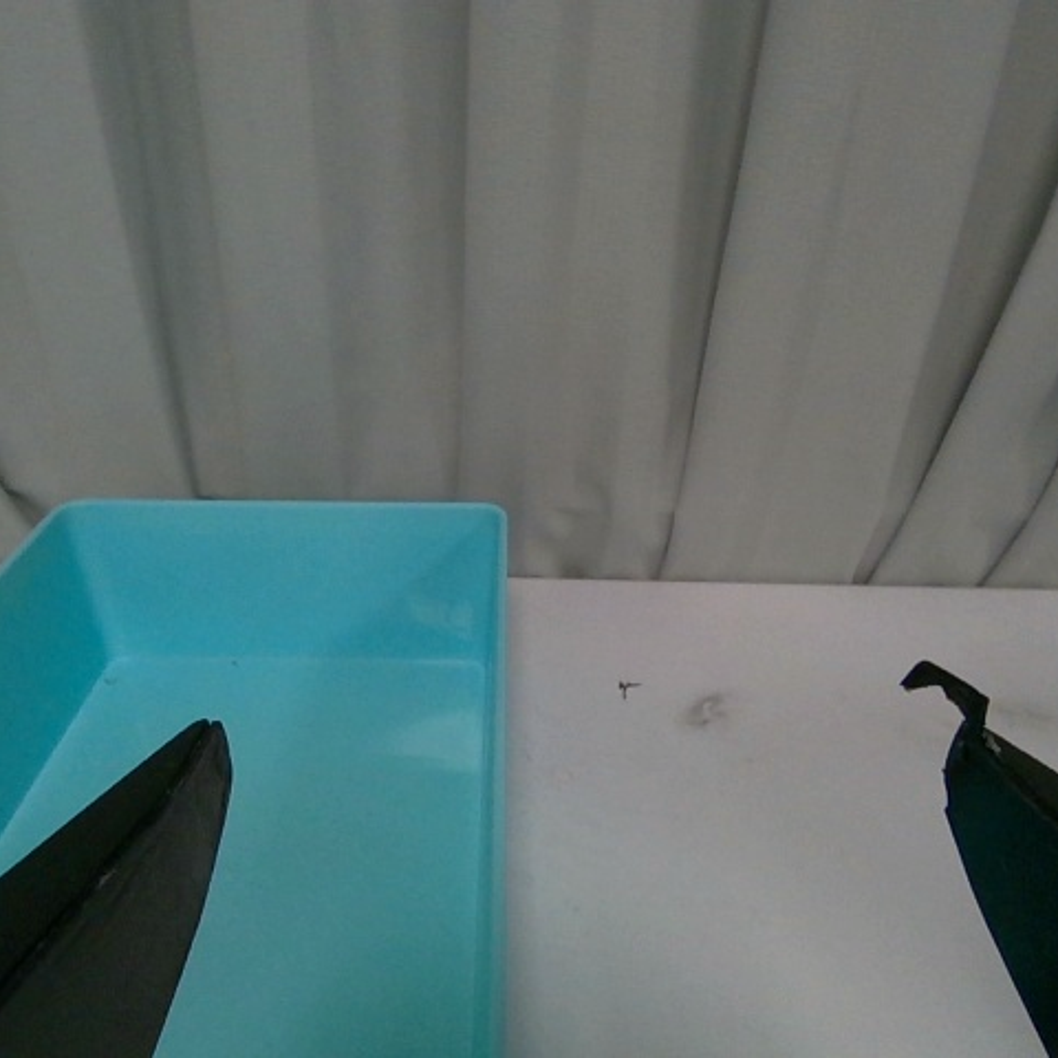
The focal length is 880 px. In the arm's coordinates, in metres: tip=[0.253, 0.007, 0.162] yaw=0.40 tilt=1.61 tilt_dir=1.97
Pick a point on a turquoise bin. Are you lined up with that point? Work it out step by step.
Turquoise bin: at (426, 554)
Spot straight below the gripper: below the image
Error right in the image ≈ -0.039 m
Error up in the image ≈ 0.344 m
Image right, in the arm's axes = (cos(yaw), sin(yaw)) = (cos(0.40), sin(0.40)) = (0.921, 0.389)
Image up, in the arm's axes = (-sin(yaw), cos(yaw)) = (-0.389, 0.921)
Move = error right * image right + error up * image up = -0.039 * (0.921, 0.389) + 0.344 * (-0.389, 0.921) = (-0.170, 0.302) m
New position = tip + move = (0.253, 0.007) + (-0.170, 0.302) = (0.083, 0.309) m
Length of the move = sqrt((-0.170)^2 + 0.302^2) = 0.347 m
Lined up (within 0.02 m)? 0.347 >= 0.02, so no
